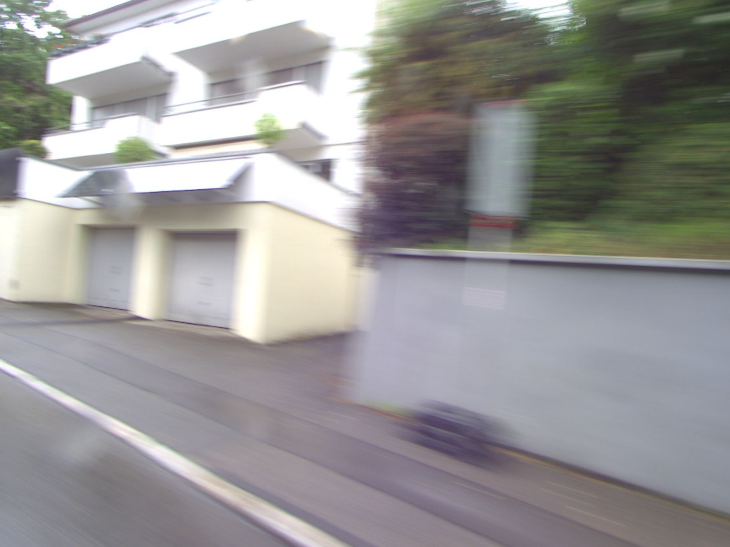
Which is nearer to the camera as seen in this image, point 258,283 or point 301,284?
point 258,283

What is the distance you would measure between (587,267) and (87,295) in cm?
1190

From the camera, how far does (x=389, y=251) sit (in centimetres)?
516

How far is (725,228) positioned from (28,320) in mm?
10607

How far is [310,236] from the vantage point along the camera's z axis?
1015 cm

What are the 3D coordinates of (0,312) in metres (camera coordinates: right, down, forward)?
(-7.48, 0.78, 8.87)

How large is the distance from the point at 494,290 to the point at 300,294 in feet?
19.8

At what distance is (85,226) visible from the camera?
37.6 ft

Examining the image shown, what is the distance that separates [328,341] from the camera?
1013 cm

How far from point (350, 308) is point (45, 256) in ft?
25.4

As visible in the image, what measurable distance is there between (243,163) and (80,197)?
6.00 meters

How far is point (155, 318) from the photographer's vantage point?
999 centimetres

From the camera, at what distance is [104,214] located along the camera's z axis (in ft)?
35.7

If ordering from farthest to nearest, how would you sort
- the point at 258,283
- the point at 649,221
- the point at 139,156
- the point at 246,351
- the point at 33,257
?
the point at 139,156 > the point at 33,257 > the point at 258,283 > the point at 246,351 > the point at 649,221

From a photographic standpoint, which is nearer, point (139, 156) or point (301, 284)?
point (301, 284)

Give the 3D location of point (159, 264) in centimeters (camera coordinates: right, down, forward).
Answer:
(-471, -20, 1005)

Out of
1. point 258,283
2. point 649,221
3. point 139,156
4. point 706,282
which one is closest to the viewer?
point 706,282

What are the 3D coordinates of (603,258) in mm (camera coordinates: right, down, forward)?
(2127, -129, 4150)

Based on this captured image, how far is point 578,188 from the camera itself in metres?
5.00

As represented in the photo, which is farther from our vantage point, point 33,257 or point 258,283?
point 33,257

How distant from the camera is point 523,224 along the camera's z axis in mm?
5160

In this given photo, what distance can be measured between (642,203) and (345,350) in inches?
224

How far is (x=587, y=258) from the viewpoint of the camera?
13.1 ft
